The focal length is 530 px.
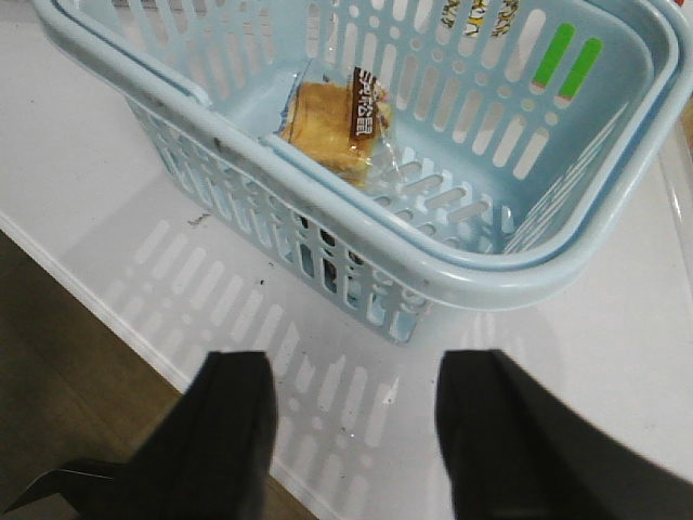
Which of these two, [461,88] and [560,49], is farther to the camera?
[461,88]

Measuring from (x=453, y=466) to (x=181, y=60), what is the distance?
1.194 feet

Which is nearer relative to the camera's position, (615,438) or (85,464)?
(615,438)

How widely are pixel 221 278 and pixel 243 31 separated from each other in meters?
0.196

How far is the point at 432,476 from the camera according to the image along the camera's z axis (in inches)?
13.59

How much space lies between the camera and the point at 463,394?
0.095 meters

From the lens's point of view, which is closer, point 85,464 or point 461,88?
point 461,88

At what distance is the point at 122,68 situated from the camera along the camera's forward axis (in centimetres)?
25.0

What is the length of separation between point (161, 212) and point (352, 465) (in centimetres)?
23.8

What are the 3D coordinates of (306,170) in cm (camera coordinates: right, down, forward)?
(-1.5, -3.2, 22.4)

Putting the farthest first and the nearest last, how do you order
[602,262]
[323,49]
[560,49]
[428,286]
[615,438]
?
1. [323,49]
2. [602,262]
3. [615,438]
4. [560,49]
5. [428,286]

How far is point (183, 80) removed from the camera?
0.800ft

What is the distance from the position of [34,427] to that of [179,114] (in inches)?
40.93

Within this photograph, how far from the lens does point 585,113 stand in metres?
0.344

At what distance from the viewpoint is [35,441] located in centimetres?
102.9

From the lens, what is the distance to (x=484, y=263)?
8.09 inches

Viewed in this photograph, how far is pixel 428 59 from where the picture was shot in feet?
1.314

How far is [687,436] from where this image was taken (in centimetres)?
36.6

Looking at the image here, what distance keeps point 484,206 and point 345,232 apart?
24.8 centimetres

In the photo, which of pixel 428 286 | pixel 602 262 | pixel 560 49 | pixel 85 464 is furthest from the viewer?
pixel 85 464

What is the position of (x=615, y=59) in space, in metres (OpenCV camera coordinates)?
(0.158, -0.109, 0.313)

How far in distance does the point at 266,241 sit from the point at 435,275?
0.204 metres

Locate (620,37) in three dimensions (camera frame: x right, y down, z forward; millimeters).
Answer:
(158, -119, 306)
